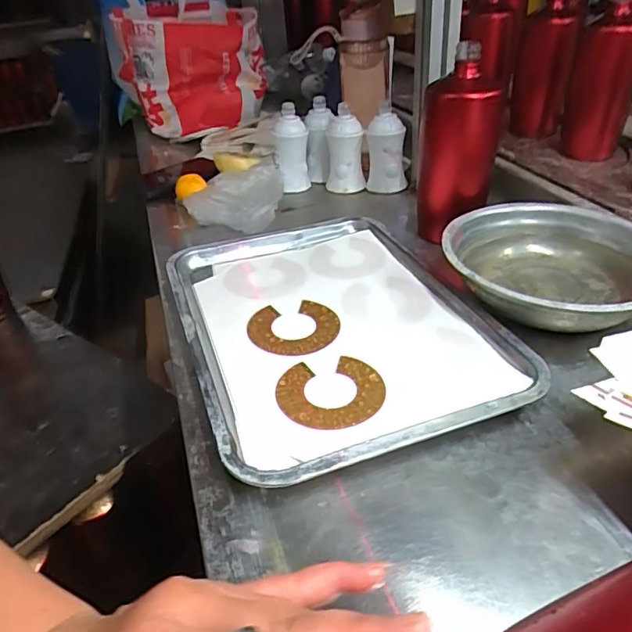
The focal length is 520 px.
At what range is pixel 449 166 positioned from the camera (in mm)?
585

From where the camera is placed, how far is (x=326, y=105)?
780 mm

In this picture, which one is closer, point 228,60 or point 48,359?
point 48,359

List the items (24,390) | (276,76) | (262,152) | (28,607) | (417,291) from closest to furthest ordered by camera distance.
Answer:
(28,607)
(417,291)
(24,390)
(262,152)
(276,76)

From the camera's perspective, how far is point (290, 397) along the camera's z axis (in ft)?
1.321

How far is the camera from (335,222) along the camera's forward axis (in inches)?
24.79

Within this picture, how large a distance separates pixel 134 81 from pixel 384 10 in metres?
0.563

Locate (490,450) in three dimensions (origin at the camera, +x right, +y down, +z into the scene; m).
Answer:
(0.122, 0.095, 0.362)

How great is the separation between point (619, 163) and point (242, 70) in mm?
703

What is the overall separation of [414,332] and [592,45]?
1.816ft

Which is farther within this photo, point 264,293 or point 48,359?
point 48,359

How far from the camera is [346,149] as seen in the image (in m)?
0.747

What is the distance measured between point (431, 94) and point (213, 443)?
44.2 cm

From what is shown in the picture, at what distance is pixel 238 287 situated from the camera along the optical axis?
0.542 meters

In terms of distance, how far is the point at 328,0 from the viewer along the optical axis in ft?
5.508

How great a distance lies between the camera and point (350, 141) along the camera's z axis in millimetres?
746

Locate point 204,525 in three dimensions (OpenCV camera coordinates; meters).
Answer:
(-0.069, 0.129, 0.318)

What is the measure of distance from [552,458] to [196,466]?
9.63 inches

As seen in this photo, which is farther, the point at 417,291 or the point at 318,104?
the point at 318,104

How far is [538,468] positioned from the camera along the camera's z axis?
350 millimetres

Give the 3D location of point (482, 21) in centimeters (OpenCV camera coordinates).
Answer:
(28.4, -50.3, 88.1)

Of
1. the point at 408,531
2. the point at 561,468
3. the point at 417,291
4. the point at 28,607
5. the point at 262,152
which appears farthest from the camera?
the point at 262,152

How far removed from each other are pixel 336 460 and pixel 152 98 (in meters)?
0.925
